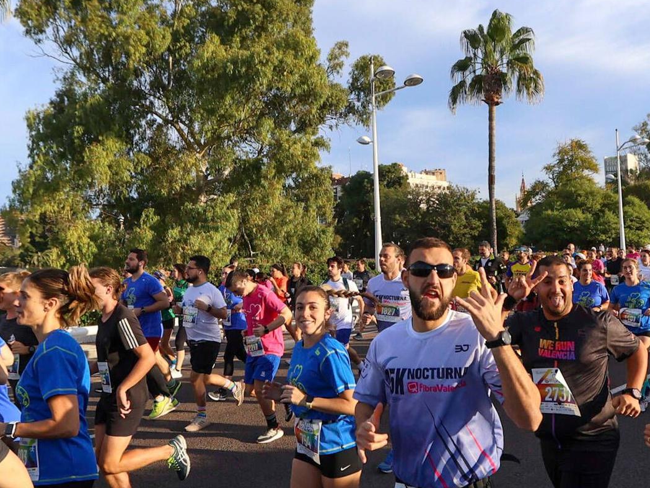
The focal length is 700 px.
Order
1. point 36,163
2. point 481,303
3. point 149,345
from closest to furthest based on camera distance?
point 481,303 < point 149,345 < point 36,163

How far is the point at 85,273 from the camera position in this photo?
13.5 feet

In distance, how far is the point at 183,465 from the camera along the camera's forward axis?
5.53 metres

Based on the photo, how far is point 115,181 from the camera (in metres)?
20.3

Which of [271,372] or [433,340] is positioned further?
[271,372]

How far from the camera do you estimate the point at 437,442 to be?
9.06 feet

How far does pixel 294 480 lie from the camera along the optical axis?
377 centimetres

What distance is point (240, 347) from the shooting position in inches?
409

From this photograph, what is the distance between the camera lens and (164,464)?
6.90 m

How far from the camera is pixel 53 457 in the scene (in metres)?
3.43

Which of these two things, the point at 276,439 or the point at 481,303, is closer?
the point at 481,303

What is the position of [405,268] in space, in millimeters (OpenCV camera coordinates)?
(367, 109, 3139)

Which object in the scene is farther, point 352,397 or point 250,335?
point 250,335

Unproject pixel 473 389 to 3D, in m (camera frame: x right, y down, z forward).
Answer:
(0.60, 0.59, 2.81)

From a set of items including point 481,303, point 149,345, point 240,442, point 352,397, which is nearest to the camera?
point 481,303

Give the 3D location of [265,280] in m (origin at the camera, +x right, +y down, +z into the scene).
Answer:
(-0.76, 0.47, 9.05)

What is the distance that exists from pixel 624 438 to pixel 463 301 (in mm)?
5407

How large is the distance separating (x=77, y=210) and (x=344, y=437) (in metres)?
17.8

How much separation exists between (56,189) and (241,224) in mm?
5529

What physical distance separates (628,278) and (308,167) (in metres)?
14.4

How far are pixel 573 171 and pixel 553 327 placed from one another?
165 feet

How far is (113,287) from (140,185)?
17.0 meters

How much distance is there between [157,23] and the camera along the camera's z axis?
21083 mm
